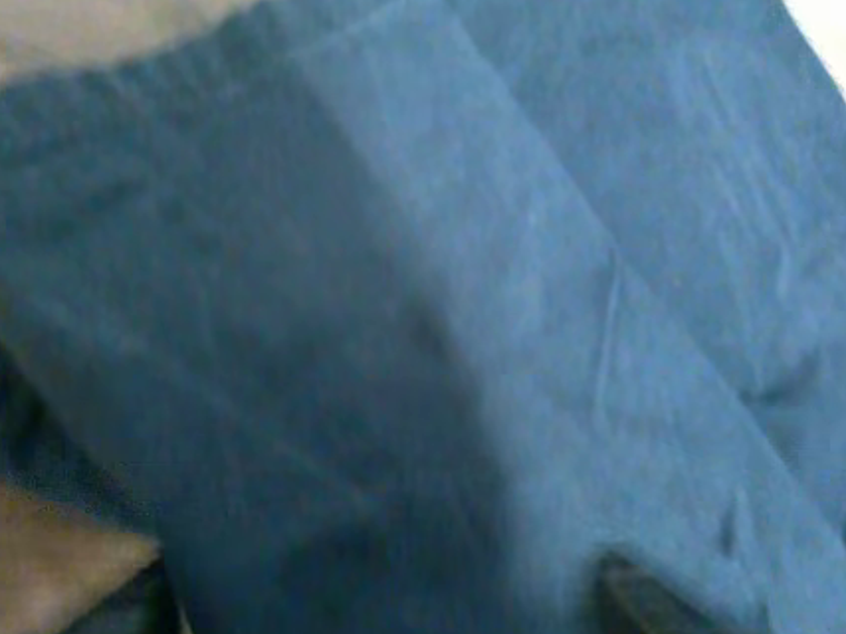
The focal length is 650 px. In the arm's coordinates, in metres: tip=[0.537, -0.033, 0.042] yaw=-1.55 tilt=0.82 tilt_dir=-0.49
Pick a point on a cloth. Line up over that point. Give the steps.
Cloth: pixel (468, 298)
Where the gripper would land: (319, 565)
Offset right in the image ≈ 0.044 m
Offset up in the image ≈ 0.063 m
Image right, in the arm's axes = (cos(yaw), sin(yaw)) = (cos(-1.55), sin(-1.55)) = (0.021, -1.000)
Image up, in the arm's axes = (-sin(yaw), cos(yaw)) = (1.000, 0.021)
Move = offset right * image right + offset up * image up = 0.044 * (0.021, -1.000) + 0.063 * (1.000, 0.021) = (0.064, -0.043) m
Goal = tip + move = (0.537, -0.033) + (0.064, -0.043) = (0.601, -0.076) m
Distance to move = sqrt(0.064^2 + (-0.043)^2) = 0.077 m
Already lined up (within 0.02 m)? 0.077 >= 0.02, so no
